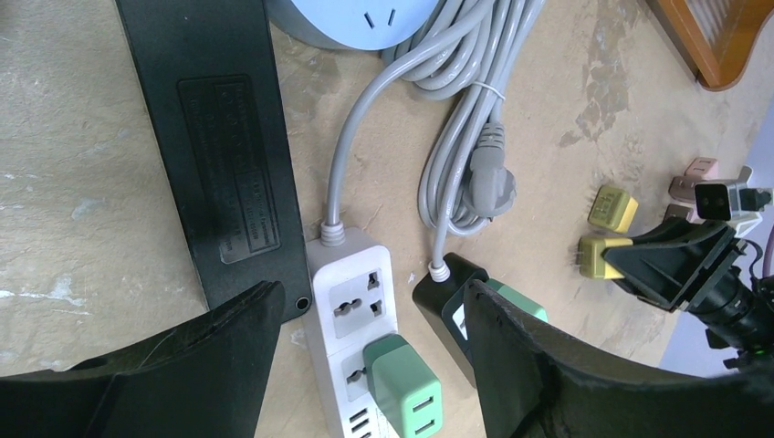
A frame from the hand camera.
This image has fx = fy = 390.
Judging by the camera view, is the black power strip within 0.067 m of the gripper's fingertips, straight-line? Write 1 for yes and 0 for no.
0
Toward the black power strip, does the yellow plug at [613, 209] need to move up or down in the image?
Up
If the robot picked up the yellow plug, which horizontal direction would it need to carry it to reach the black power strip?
Left
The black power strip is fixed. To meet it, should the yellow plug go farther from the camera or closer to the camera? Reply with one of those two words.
Closer
